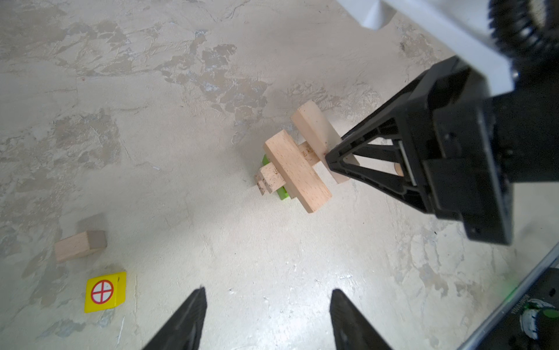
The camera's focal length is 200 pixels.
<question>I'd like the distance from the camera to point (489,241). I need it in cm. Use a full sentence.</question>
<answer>Seen from the camera, point (489,241) lies at a depth of 9 cm.</answer>
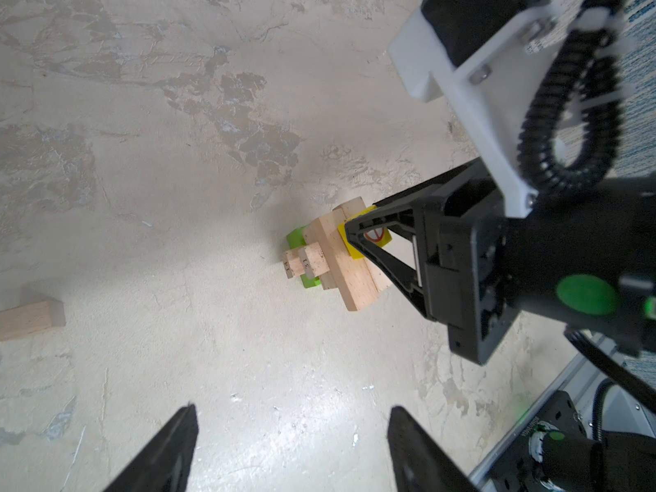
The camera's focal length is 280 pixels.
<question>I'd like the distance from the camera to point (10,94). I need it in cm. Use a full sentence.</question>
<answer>Seen from the camera, point (10,94) lies at a depth of 21 cm.</answer>
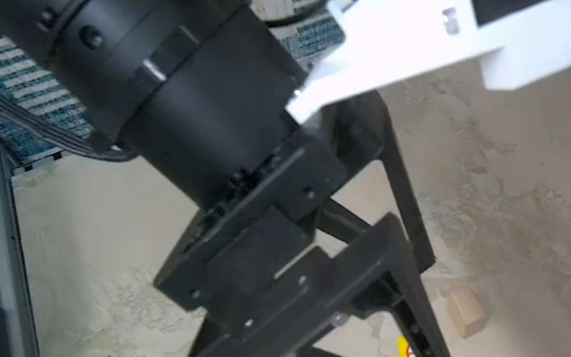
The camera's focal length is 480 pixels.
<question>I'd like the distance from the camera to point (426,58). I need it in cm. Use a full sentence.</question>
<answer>Seen from the camera, point (426,58) lies at a depth of 14 cm.</answer>
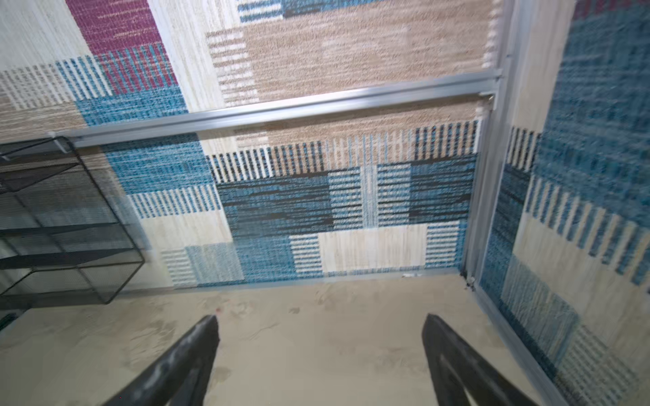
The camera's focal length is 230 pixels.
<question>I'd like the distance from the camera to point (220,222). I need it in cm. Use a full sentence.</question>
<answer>Seen from the camera, point (220,222) lies at a depth of 55 cm.</answer>
